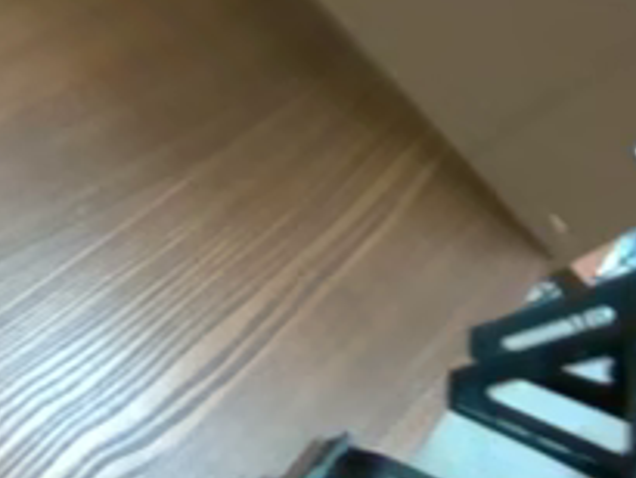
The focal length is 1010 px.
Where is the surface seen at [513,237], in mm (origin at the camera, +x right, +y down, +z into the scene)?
(181, -1, 1033)

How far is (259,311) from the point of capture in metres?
0.794

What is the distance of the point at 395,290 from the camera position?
0.899 m

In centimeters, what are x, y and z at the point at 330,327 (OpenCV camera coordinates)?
(0.6, 7.1, 83.0)

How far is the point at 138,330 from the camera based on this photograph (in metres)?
0.716

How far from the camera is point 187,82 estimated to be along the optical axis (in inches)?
34.48

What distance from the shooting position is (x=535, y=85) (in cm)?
99.0

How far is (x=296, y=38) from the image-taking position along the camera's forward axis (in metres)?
0.997

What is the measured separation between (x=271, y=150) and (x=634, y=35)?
0.321 metres

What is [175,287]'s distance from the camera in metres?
0.757

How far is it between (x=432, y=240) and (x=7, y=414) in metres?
0.466

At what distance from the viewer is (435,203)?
3.250 ft

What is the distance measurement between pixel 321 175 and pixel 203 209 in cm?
14.3

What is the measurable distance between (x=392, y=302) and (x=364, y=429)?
0.428 feet

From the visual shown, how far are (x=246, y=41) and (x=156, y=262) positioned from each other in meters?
0.284

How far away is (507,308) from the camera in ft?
3.212

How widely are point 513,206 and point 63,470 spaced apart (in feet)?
1.906

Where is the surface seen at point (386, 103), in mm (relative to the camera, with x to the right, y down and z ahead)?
(62, -133, 1028)
